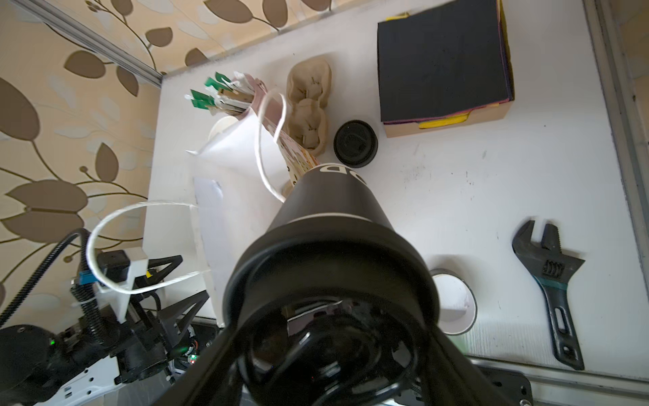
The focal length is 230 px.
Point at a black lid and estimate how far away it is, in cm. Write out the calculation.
Location: (355, 141)
Endpoints: (340, 128), (371, 159)
Span in pixels = √((371 − 340)² + (159 − 128)²) = 44 px
Physical span ≈ 8.8 cm
Distance from the camera = focal length × physical span / span in pixels = 230 × 8.8 / 44 = 46.0 cm
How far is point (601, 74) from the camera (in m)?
0.364
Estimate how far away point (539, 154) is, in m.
0.376
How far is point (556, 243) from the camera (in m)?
0.340
